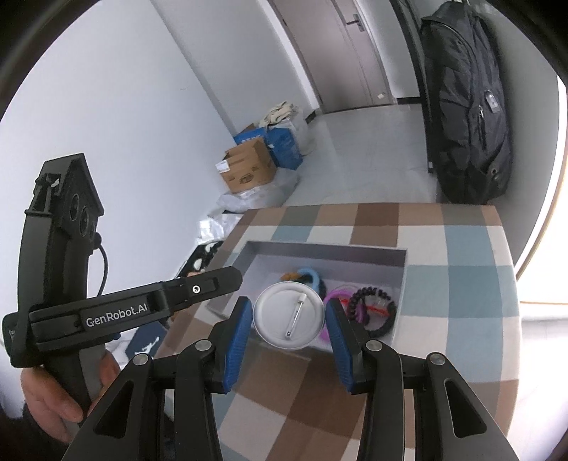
Prompt: What's the distance to the spot at pixel column 467, row 262 from the camera position? Answer in m. No need to be exact. Digits only.
Response: 0.18

Prompt: 2 m — is the spot at pixel column 132, row 232 closer than that to the camera? Return a boolean.
Response: true

Prompt: Who is nearer to the camera, the spot at pixel column 406, row 262 or the spot at pixel column 298, row 353?
Response: spot at pixel column 406, row 262

Prompt: What's the depth of the spot at pixel column 305, row 272 in this frame? Answer in m. No need to be exact. Digits only.
Response: 0.25

Prompt: What's the camera depth reading for the spot at pixel column 328, row 119? Answer in m. No need to be exact. Digits only.
Response: 2.01

Prompt: Can you tell how far the spot at pixel column 283, row 344 is from the camera? Answer in m. No need to be exact. Digits only.
Response: 0.12

Prompt: In the actual world, the spot at pixel column 328, row 119 is how far from the spot at pixel column 305, row 272? Answer in m. No need to be exact. Digits only.
Response: 2.28

